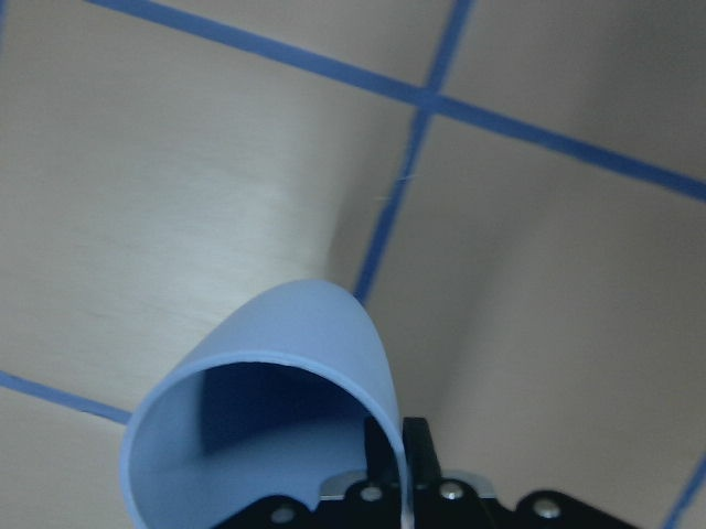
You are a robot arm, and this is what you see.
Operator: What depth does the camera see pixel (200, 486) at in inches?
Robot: ~6.6 in
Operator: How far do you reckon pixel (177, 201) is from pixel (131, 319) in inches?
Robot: ~3.1 in
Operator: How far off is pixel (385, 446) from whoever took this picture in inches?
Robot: ~5.4 in
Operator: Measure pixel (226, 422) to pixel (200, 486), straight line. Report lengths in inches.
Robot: ~1.2 in
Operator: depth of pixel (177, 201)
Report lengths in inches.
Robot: ~11.6 in
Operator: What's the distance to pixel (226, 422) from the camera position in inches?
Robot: ~7.6 in
